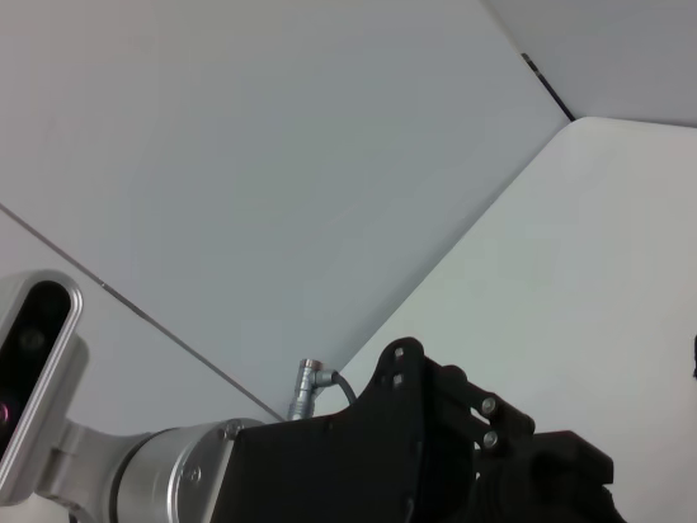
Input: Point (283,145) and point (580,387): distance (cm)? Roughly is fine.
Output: about 35 cm
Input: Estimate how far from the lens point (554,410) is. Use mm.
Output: about 529 mm
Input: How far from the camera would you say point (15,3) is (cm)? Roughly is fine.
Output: about 61 cm
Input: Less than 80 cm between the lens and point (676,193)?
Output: yes
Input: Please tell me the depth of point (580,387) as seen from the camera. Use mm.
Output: about 527 mm
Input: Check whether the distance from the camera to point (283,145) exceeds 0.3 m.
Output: yes
